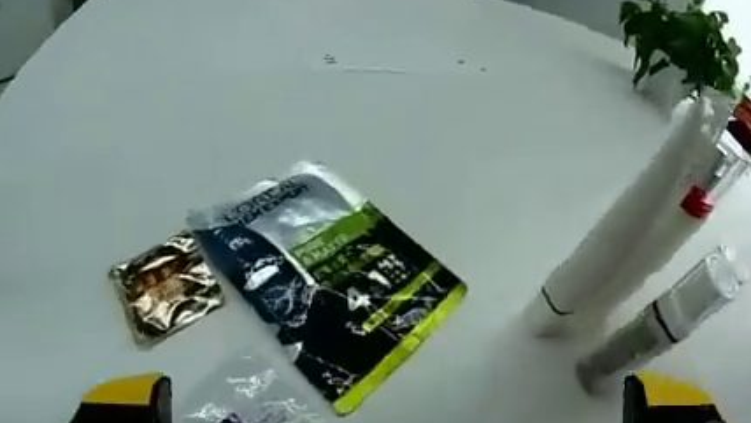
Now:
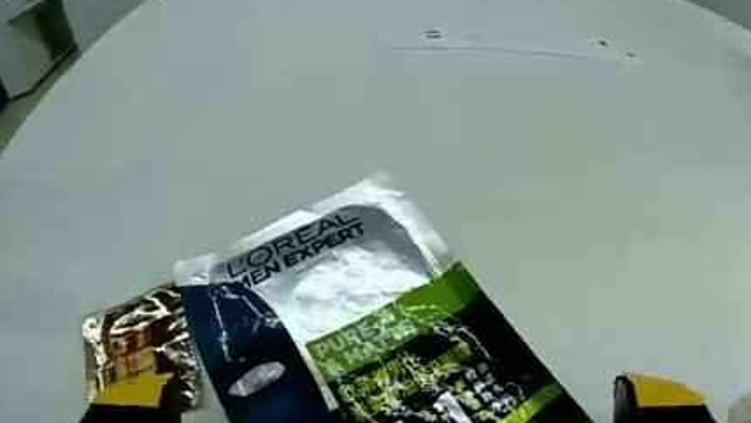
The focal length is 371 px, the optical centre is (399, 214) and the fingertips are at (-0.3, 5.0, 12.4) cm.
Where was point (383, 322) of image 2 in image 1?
[330, 236]
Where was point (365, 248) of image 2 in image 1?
[311, 198]
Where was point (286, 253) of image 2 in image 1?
[263, 204]
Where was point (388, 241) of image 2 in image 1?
[324, 194]
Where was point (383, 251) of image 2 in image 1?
[322, 200]
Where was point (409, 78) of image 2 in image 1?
[317, 93]
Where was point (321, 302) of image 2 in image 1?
[292, 228]
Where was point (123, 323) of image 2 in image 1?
[149, 263]
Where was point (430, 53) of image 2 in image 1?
[330, 73]
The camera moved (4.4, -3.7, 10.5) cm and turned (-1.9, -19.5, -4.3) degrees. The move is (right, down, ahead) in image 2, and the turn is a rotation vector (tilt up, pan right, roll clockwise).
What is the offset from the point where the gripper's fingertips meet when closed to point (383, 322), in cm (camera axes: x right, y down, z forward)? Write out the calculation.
Match in image 1: (330, 236)
Lens distortion: small
Without the rotation = (330, 236) rotated by (1.9, 19.5, 4.3) degrees = (456, 223)
Parallax in y = 223 - 322 = -99 px
Pixels from centre = 223 - 214 = 9 px
Depth = (focal length · move down - pixels from centre · move ahead) / parallax = (371 · (-3.7) - 9 · 10.5) / (-99) = (-1372.7 - 94.5) / (-99) = -1467.2 / (-99) = 14.8 cm
Right of the camera = (x - centre x) · depth / focal length = (383 - 399) · 14.8 / 371 = -0.6 cm
Down from the camera = (y - centre y) · depth / focal length = (322 - 214) · 14.8 / 371 = 4.3 cm
Offset = (right, down, depth) - fingertips = (-0.6, 4.3, 14.8) - (-0.3, 5.0, 12.4) = (-0.3, -0.7, 2.4) cm
Between the fingers? no
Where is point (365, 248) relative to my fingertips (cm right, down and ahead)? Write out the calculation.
Match in image 1: (311, 198)
Lens distortion: small
Without the rotation = (311, 198) rotated by (1.9, 19.5, 4.3) degrees = (441, 184)
Parallax in x = 441 - 365 = 76 px
Pixels from centre = 441 - 399 = 42 px
Depth = (focal length · move right - pixels from centre · move ahead) / parallax = (371 · 4.4 - 42 · 10.5) / 76 = (1632.4 - 441) / 76 = 1191.4 / 76 = 15.7 cm
Right of the camera = (x - centre x) · depth / focal length = (365 - 399) · 15.7 / 371 = -1.4 cm
Down from the camera = (y - centre y) · depth / focal length = (248 - 214) · 15.7 / 371 = 1.4 cm
Offset = (right, down, depth) - fingertips = (-1.4, 1.4, 15.7) - (-0.3, 5.0, 12.4) = (-1.1, -3.6, 3.3) cm
Between the fingers? no
